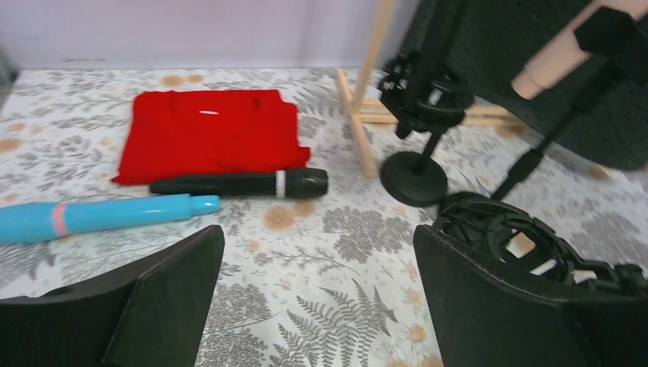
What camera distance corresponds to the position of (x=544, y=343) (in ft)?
0.21

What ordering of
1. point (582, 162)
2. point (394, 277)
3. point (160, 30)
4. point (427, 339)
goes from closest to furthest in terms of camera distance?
point (427, 339)
point (394, 277)
point (160, 30)
point (582, 162)

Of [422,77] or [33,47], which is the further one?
[33,47]

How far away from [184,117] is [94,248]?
22.6 cm

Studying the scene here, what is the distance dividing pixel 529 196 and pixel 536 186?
1.42 inches

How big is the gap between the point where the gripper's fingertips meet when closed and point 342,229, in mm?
303

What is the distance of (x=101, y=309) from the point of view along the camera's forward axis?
0.07m

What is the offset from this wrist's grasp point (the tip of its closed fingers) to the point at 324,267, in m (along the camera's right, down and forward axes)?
(0.001, 0.081, 0.259)

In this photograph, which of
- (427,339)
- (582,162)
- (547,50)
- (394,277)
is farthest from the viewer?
(582,162)

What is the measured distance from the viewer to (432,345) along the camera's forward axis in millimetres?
368

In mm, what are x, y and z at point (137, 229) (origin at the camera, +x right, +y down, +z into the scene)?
(-232, 53, 401)

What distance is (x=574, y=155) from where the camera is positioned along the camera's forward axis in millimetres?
644

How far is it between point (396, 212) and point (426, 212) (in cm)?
4.8

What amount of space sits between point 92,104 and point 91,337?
0.59 metres

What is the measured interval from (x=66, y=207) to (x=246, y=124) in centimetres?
25.3

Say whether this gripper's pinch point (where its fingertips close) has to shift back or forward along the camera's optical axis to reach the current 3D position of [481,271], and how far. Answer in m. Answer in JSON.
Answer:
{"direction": "back", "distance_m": 0.060}

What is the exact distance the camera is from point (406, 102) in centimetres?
36.2

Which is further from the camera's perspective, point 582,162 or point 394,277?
point 582,162

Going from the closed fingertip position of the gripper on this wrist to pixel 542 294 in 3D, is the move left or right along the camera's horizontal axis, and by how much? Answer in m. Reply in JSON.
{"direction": "right", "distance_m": 0.048}

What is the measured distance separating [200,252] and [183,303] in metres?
0.02

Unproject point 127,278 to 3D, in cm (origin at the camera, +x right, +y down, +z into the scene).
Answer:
(-5.0, 2.3, 8.3)

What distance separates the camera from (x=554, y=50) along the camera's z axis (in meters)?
0.31

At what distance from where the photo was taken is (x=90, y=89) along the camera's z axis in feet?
1.80

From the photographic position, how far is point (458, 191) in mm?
530

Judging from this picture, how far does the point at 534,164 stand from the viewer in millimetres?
378

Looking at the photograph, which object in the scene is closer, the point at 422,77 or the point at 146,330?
the point at 146,330

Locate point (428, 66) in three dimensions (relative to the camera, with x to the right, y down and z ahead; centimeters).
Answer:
(10.7, -12.6, 34.1)
